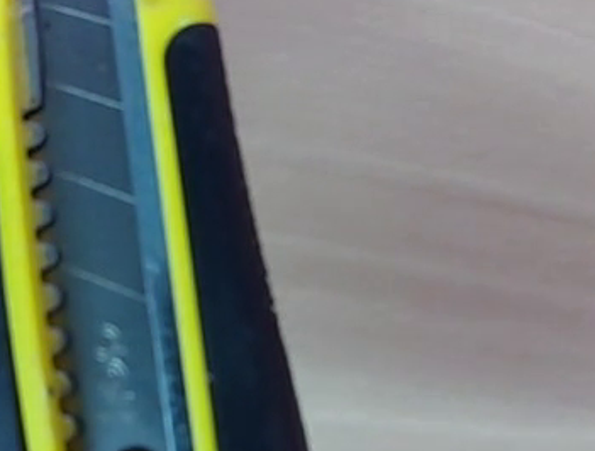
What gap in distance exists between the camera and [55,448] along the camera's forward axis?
0.058 meters

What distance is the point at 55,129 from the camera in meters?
0.068

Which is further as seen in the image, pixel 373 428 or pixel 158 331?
pixel 373 428

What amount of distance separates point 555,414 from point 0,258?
0.250 m

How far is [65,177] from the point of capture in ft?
0.219

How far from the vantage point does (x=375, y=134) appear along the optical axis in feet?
0.936

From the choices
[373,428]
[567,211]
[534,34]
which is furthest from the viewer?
[534,34]

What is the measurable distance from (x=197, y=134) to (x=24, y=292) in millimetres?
21

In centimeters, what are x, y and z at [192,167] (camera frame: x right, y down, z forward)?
(-0.9, -0.5, 6.4)

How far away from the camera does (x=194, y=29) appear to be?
0.225ft

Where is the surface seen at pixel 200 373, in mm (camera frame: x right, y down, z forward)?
(-8, 13, 60)

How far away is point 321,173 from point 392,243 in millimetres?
38

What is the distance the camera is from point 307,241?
27.3cm

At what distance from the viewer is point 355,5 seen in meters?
0.300

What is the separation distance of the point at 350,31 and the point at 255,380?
0.257 metres

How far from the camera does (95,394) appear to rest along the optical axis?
6.2 centimetres

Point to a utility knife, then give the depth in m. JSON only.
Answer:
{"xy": [100, 319], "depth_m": 0.064}

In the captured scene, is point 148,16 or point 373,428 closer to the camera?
point 148,16
